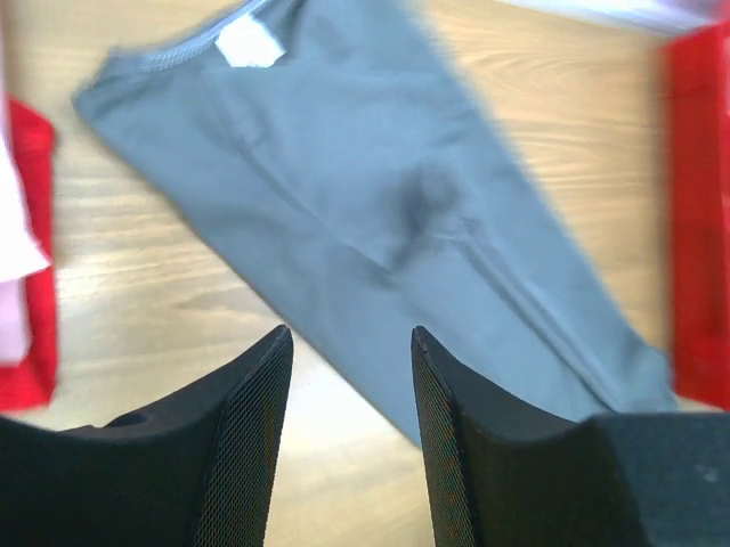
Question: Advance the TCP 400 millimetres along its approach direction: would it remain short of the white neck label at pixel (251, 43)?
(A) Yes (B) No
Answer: B

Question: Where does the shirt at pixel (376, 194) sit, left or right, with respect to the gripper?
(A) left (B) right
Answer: B

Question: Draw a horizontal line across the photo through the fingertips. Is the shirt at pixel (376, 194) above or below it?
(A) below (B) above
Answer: B

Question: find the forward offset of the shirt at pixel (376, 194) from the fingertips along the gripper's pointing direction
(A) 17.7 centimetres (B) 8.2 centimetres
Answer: A

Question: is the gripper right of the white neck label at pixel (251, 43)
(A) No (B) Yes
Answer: B

